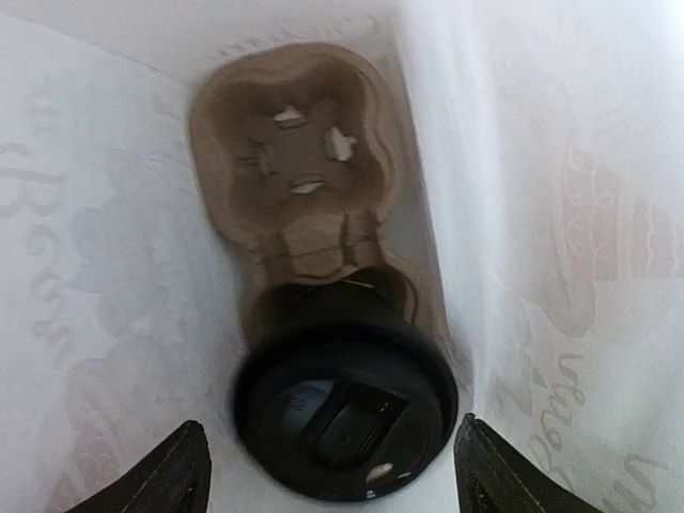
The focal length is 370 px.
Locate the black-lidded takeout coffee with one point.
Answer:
[344, 410]

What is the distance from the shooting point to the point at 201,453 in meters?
0.091

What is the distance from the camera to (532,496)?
0.180ft

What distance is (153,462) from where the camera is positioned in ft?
0.225

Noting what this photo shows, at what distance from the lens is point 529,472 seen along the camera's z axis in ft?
0.203

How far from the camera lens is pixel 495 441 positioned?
7.7cm

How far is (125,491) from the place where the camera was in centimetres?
5.7

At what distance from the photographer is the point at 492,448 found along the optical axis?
0.076m
